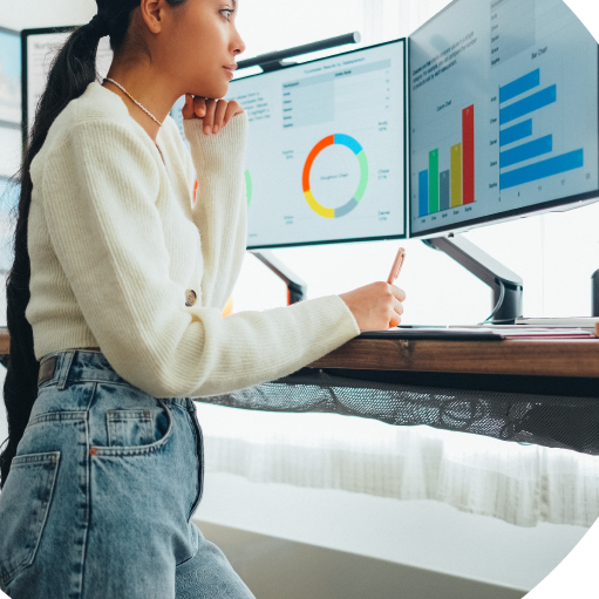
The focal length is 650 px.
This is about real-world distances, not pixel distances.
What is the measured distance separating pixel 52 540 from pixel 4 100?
6.50ft

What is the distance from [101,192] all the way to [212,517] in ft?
5.57

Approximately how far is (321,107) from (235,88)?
238 mm

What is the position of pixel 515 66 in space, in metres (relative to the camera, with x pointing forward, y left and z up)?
(0.93, -0.30, 0.33)

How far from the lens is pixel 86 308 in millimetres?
611

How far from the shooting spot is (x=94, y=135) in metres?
0.62

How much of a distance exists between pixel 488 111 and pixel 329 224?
432 mm

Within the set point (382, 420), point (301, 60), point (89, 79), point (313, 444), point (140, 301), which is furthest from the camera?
point (313, 444)

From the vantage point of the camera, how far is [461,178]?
1059 mm

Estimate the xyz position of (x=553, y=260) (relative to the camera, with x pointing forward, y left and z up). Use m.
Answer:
(1.47, -0.56, 0.09)

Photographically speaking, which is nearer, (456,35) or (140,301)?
(140,301)

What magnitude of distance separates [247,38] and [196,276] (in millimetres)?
1367

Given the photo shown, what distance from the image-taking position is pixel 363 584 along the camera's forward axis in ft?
4.88

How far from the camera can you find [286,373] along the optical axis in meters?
0.67

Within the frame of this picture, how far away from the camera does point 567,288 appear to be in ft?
4.77

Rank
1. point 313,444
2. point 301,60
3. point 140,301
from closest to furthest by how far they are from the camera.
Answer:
point 140,301 < point 301,60 < point 313,444

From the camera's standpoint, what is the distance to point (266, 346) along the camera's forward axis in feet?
2.13

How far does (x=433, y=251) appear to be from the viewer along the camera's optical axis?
1.66m

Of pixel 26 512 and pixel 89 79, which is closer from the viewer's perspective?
pixel 26 512

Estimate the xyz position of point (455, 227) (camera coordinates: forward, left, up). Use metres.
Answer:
(1.09, -0.26, 0.12)

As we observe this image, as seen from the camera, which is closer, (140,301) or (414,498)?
(140,301)

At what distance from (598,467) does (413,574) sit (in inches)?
17.3

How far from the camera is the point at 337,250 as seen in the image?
70.0 inches
